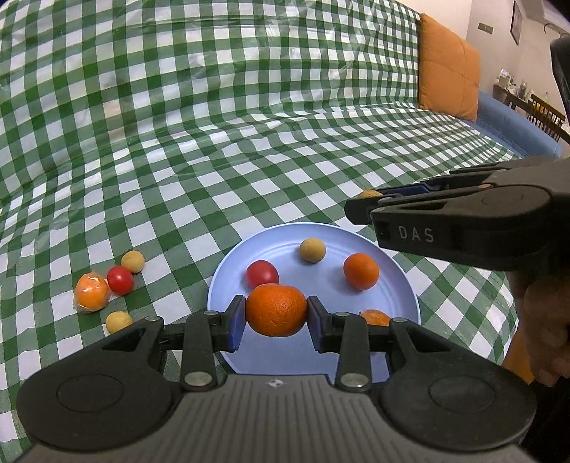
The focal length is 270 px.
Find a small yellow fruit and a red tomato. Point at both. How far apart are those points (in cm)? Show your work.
Small yellow fruit: at (312, 250), depth ≈ 27.8 cm
Red tomato: at (262, 273), depth ≈ 24.6 cm
Gap in the image plane ≈ 5.5 cm
Depth gap = 27.8 - 24.6 = 3.2 cm
Straight-line distance = √(gap in the image plane² + depth gap²) = √(5.5² + 3.2²) = 6.4 cm
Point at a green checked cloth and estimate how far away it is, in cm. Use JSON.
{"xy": [249, 142], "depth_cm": 46.2}
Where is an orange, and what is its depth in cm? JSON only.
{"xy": [277, 310], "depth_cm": 13.1}
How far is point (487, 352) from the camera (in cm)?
20.7
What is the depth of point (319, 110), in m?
0.632
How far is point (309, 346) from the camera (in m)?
0.219
